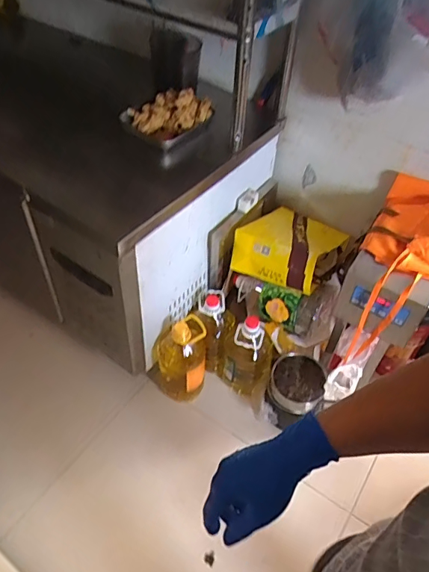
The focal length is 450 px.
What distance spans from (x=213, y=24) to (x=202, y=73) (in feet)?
1.38

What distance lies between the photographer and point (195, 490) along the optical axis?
1.39m

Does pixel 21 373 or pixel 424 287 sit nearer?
pixel 424 287

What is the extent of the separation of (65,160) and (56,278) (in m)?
0.41

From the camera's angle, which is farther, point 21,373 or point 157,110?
point 21,373

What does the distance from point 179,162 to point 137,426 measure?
2.956 ft

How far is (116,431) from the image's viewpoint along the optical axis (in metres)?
1.54

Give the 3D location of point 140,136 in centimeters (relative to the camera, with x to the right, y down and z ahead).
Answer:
(-21.6, -43.5, 129.7)

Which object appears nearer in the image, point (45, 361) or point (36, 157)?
point (36, 157)

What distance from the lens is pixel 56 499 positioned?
1481 millimetres

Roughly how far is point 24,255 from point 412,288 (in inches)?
62.89

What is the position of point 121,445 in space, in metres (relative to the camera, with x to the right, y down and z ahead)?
(-0.311, 0.533, 1.492)

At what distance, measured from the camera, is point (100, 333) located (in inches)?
60.51

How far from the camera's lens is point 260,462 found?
1.573 ft

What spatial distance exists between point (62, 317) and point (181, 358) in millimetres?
451

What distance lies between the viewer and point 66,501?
4.752 feet

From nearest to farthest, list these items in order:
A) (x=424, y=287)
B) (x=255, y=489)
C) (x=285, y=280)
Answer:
(x=255, y=489) < (x=424, y=287) < (x=285, y=280)

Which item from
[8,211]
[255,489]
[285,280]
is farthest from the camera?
[8,211]

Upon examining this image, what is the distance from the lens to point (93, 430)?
1.57m

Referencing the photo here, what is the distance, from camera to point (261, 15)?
3.480 ft

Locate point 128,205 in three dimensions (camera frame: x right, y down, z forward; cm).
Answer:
(-30.4, -28.3, 157.3)

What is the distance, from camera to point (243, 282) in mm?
1598

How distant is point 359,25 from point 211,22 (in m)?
0.35
